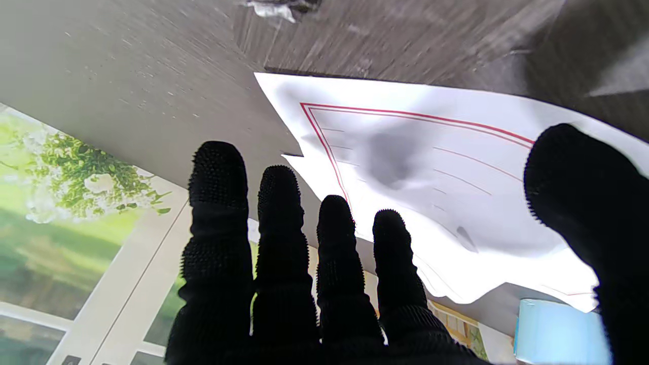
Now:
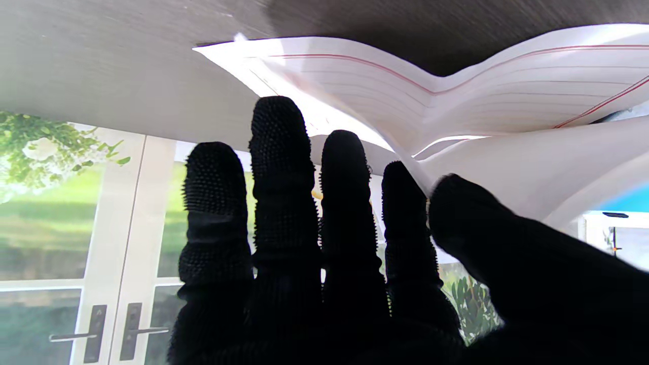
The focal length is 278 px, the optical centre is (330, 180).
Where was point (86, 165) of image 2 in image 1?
[130, 206]
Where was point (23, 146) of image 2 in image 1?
[87, 177]
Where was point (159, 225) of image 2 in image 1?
[168, 283]
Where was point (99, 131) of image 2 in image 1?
[155, 179]
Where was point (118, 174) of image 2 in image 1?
[153, 222]
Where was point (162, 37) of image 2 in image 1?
[268, 143]
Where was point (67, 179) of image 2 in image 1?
[107, 215]
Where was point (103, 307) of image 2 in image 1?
[76, 360]
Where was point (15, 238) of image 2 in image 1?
[34, 259]
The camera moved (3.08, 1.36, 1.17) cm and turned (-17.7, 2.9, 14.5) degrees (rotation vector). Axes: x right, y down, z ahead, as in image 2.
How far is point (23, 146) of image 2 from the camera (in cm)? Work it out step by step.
Same point in image 1: (87, 177)
Lens distortion: too large to triangulate
Depth by eye ~ 35.6 cm
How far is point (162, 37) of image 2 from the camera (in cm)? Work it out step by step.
Same point in image 1: (268, 143)
Lens distortion: small
Corrected for the turn = (268, 143) rotated by (17.7, -2.9, -14.5) degrees = (227, 70)
Parallax in x = 227 - 162 = 65 px
Pixels from centre = 227 - 330 = -103 px
Depth = (focal length * move right - pixels from centre * move ahead) / parallax = (278 * 3.08 - (-103) * 1.17) / 65 = (856.24 - (-120.51)) / 65 = 976.75 / 65 = 15.0 cm
